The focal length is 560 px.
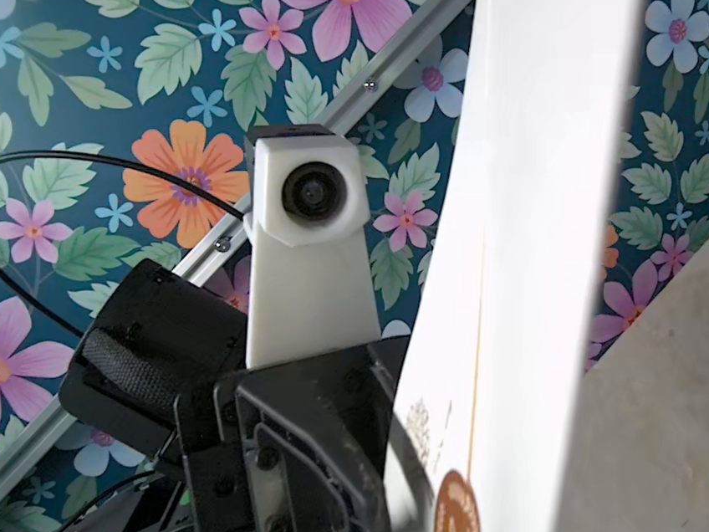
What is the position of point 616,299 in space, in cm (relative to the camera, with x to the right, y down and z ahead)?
(33.1, 3.9, 65.2)

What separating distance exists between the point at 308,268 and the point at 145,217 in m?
0.474

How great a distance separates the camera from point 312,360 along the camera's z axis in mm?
192

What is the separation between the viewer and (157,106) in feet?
2.016

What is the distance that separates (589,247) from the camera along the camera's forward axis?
57 mm

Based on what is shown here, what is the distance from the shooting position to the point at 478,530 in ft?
0.282

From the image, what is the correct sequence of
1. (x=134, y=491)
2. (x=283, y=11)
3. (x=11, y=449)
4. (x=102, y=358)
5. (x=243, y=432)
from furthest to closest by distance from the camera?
(x=11, y=449), (x=283, y=11), (x=134, y=491), (x=102, y=358), (x=243, y=432)

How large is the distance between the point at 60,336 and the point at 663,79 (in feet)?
2.309

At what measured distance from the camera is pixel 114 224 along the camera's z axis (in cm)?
64.1

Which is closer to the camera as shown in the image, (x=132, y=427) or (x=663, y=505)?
(x=132, y=427)

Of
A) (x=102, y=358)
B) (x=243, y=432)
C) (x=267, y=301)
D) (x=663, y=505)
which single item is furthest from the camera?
(x=663, y=505)

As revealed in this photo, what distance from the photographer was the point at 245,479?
7.77 inches

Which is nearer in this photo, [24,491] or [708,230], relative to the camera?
[708,230]

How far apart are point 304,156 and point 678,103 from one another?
58.6cm

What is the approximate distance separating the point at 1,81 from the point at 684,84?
69.5cm

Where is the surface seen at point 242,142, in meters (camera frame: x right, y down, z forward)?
(-0.106, -0.118, 0.622)

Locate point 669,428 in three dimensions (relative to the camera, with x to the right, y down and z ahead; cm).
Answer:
(28.7, 13.9, 46.0)

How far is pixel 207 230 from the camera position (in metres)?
0.641

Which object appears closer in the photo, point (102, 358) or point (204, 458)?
point (204, 458)

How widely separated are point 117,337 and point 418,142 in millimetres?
426

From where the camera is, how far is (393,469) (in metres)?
0.162

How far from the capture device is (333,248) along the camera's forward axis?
207 mm

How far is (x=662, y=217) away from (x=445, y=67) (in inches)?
12.31
